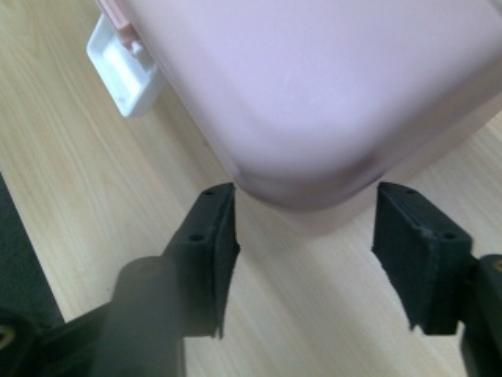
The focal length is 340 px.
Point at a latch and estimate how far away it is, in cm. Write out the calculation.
Position in the image: (124, 66)
Edges: (99, 21), (148, 107)
Size in the image = √((148 - 99)² + (107 - 21)²) = 99 px
Actual size ≈ 4.5 cm
Distance = focal length × actual size / size in the image = 340 × 4.5 / 99 = 15.5 cm
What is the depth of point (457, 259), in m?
0.07
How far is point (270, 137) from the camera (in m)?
0.09
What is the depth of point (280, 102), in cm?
7.7
